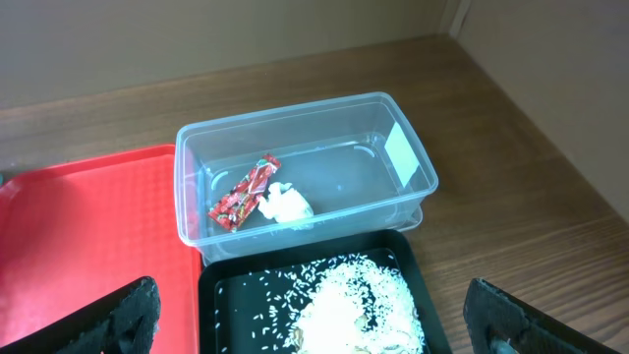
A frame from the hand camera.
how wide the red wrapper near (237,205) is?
Approx. 0.043 m
